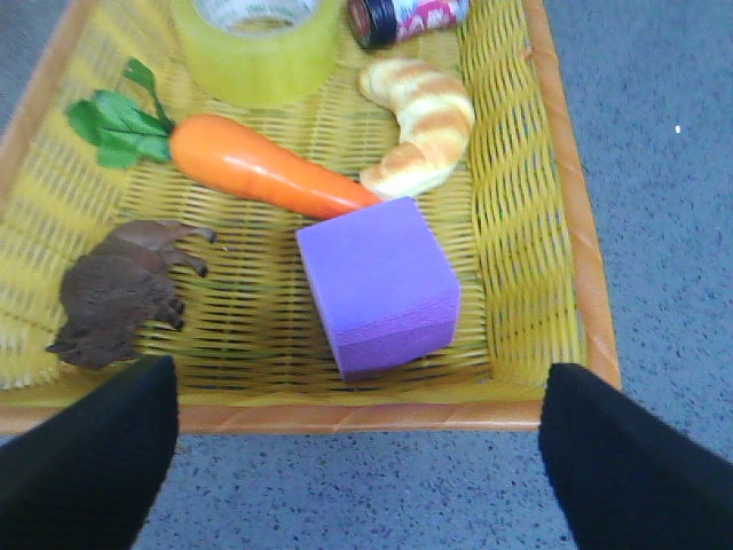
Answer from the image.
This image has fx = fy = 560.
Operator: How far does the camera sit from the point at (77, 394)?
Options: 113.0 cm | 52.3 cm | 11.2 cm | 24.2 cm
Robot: 24.2 cm
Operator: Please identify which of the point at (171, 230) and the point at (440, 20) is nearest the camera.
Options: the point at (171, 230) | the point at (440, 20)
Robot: the point at (171, 230)
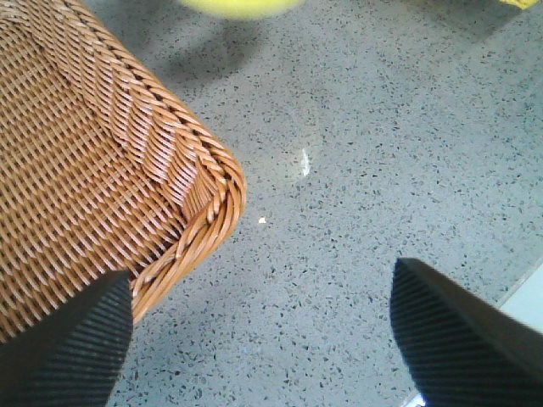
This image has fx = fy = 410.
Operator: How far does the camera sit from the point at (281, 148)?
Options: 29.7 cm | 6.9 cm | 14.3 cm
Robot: 29.7 cm
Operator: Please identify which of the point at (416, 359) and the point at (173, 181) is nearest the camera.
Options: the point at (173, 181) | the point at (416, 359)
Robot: the point at (416, 359)
